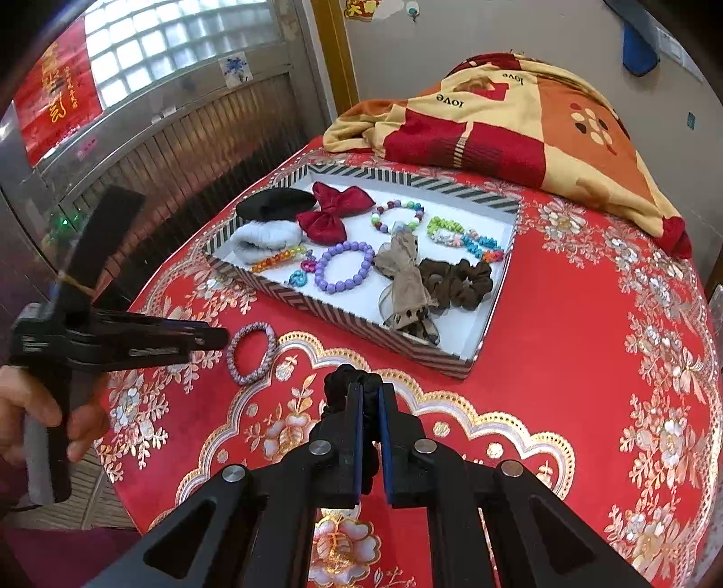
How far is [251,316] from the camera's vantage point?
274 mm

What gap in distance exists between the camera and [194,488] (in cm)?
17.6

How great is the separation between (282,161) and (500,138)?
55.0 cm

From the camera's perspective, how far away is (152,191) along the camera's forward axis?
38.0 centimetres

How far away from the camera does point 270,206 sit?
1.002 feet

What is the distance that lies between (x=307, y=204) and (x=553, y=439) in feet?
1.271

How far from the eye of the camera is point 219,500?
54 mm

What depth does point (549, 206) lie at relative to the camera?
0.322 meters

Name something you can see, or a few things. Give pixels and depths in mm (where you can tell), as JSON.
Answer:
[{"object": "tabletop", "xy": [588, 362], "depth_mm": 191}, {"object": "striped tray", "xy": [493, 312]}, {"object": "brown scrunchie", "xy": [457, 283], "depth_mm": 236}, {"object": "red bow", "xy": [332, 213], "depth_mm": 326}, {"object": "purple bead bracelet", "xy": [346, 267]}]

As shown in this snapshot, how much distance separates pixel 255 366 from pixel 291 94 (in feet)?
2.369

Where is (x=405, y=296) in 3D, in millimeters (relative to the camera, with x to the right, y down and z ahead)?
(31, -18, 205)

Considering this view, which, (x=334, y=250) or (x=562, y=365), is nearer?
(x=562, y=365)

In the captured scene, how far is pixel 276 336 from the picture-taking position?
0.255 meters

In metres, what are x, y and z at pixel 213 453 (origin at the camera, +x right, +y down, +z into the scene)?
(-0.130, 0.115, 0.195)

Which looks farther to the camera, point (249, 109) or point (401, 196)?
point (249, 109)

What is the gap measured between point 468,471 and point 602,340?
0.796 ft

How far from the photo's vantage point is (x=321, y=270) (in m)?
0.283

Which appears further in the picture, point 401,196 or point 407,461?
point 401,196
